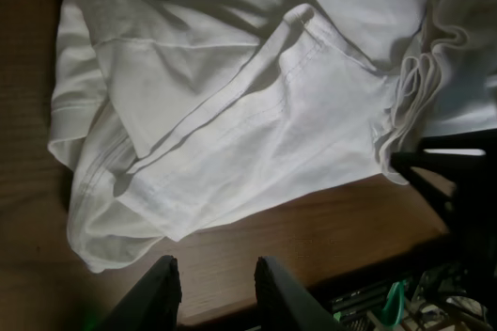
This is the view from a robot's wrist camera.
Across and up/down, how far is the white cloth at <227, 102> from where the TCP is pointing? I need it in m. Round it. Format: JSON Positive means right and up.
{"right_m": 0.01, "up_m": 0.03}
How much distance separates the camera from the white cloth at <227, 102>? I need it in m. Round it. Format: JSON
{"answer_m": 0.18}
